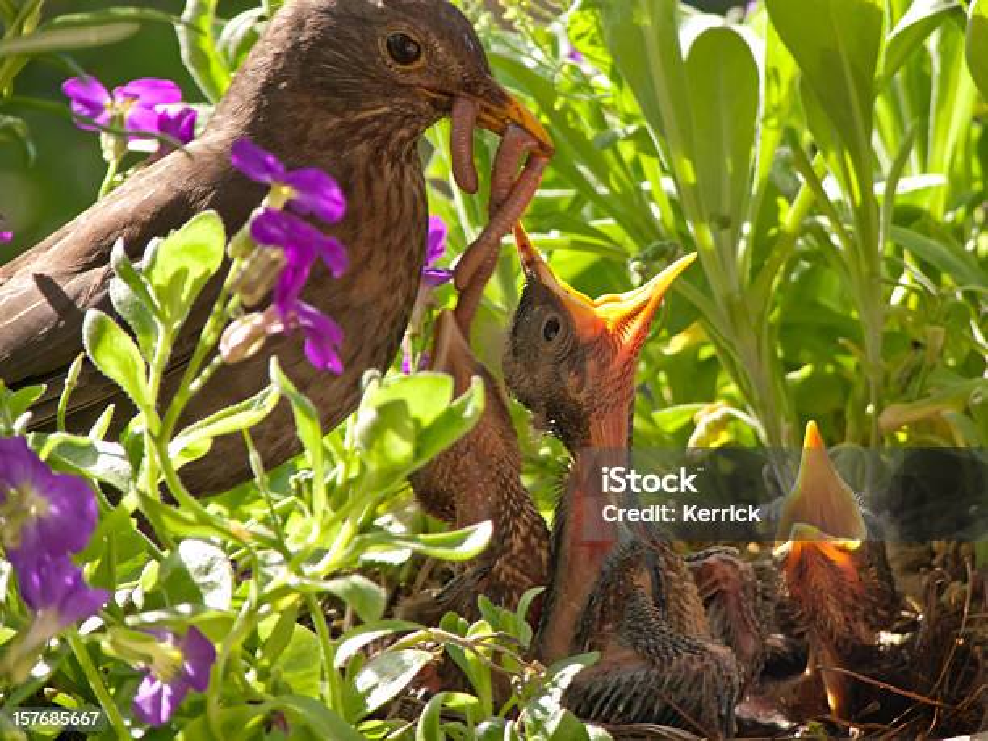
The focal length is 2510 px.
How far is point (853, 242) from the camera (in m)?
0.53
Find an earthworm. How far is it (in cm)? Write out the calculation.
Location: (491, 241)
Endpoints: (457, 322), (538, 154)
Size in pixels = sqrt((538 - 457)^2 + (322 - 154)^2) = 187 px
Actual size: about 3.6 cm
Depth = focal length * actual size / size in pixels = 2510 * 3.6 / 187 = 48.3 cm
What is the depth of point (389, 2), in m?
0.48
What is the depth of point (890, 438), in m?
0.53
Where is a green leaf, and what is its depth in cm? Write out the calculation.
Location: (724, 126)
Endpoints: (722, 26), (728, 252)
Size in pixels = sqrt((728 - 722)^2 + (252 - 26)^2) = 226 px
Actual size: about 4.8 cm
Depth = focal length * actual size / size in pixels = 2510 * 4.8 / 226 = 53.3 cm
